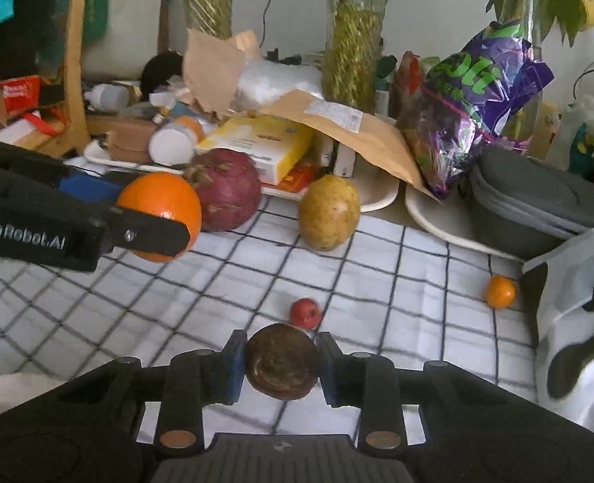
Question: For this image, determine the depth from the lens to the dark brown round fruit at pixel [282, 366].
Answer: 12.4 cm

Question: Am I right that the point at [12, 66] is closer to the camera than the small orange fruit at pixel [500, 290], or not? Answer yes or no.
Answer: no

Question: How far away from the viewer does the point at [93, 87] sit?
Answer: 76.7 cm

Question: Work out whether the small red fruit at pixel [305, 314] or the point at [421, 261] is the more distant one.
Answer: the point at [421, 261]

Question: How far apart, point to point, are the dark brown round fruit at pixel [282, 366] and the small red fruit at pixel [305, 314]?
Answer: 11.2 cm

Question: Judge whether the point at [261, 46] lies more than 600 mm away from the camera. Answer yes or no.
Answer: yes

